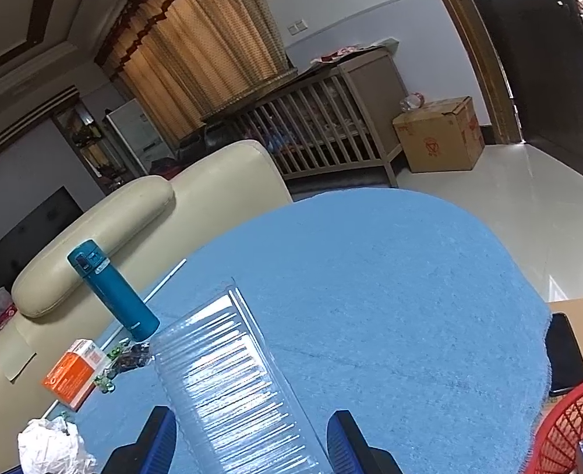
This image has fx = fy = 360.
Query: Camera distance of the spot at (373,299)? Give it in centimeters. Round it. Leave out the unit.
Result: 44
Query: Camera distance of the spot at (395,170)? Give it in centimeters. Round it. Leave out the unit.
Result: 230
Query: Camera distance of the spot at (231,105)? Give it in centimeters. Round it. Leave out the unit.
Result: 244
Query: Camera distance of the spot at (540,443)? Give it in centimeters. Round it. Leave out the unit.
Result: 22
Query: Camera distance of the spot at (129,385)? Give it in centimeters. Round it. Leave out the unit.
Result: 51
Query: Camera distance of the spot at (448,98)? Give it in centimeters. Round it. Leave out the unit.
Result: 219
